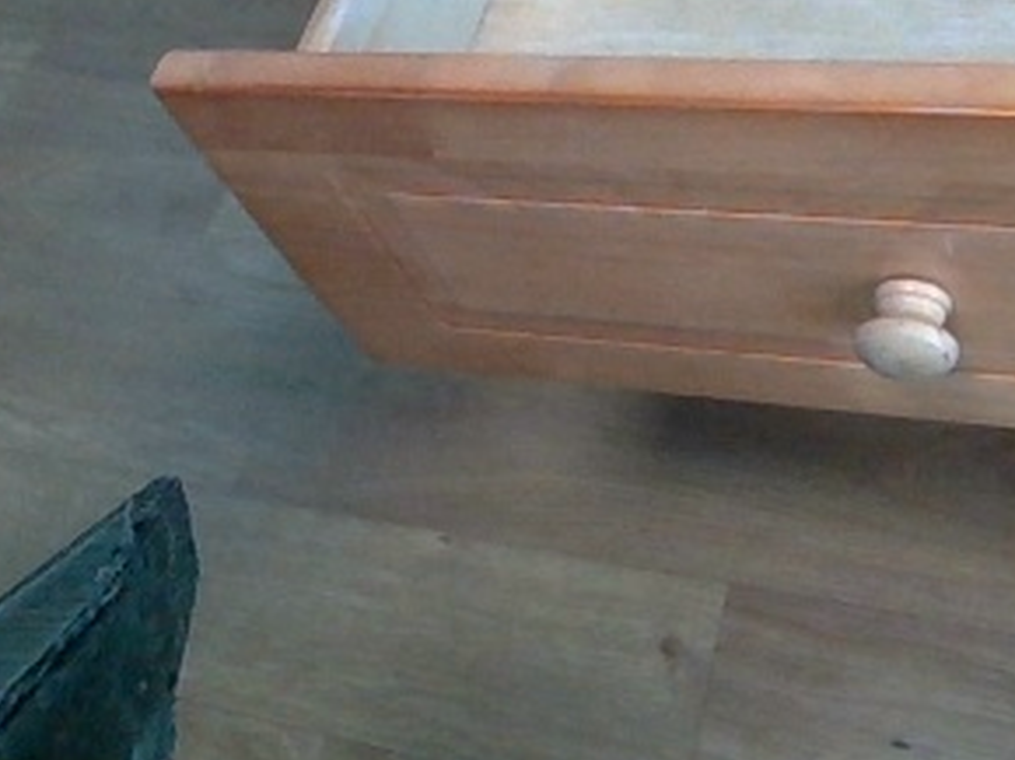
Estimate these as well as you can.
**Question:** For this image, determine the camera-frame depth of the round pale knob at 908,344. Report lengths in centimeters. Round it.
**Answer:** About 32 cm

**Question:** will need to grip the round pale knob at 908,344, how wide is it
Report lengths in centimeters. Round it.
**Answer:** About 2 cm

